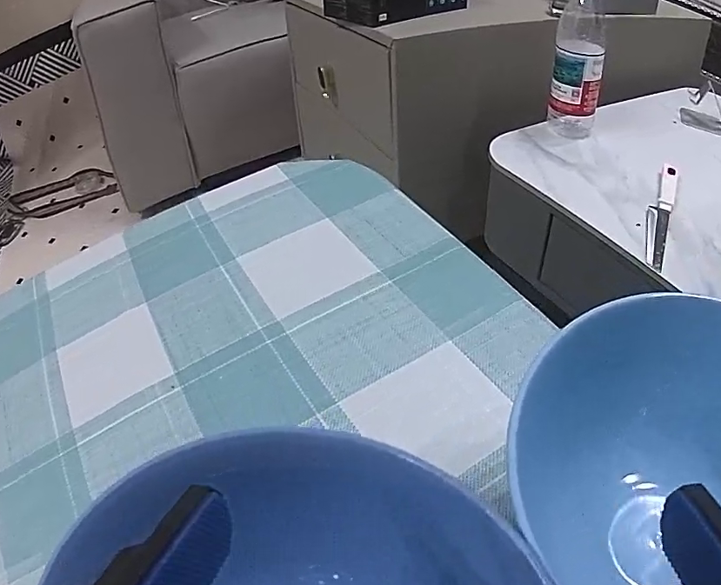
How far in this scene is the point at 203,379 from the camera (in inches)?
12.22

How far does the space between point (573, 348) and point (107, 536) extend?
0.619 feet

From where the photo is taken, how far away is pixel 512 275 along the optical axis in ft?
2.29

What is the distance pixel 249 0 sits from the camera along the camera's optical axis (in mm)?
1429

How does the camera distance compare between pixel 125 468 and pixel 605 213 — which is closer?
pixel 125 468

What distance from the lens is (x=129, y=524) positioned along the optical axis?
161 mm

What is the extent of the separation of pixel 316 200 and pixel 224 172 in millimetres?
964

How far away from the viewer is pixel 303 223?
0.41 metres

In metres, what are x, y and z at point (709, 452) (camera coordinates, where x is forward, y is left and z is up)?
(0.207, -0.166, -0.076)

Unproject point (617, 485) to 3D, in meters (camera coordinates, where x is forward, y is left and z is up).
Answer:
(0.212, -0.116, -0.088)

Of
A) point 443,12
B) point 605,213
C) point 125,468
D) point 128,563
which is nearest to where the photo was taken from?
point 128,563

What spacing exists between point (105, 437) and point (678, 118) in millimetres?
879

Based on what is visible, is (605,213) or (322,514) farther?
(605,213)

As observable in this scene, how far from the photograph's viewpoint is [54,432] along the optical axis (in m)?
0.29

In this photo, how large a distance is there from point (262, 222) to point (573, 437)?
0.30 metres

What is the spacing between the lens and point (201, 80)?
109.7 centimetres

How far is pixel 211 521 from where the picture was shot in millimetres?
102

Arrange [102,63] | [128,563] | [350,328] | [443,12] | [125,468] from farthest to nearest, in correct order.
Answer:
[102,63] → [443,12] → [350,328] → [125,468] → [128,563]

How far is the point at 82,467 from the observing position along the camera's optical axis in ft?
0.89

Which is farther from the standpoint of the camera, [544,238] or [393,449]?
[544,238]

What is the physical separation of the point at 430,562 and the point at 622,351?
122mm

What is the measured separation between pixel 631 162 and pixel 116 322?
24.22 inches

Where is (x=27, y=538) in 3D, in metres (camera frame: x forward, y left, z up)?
(0.239, 0.198, -0.132)
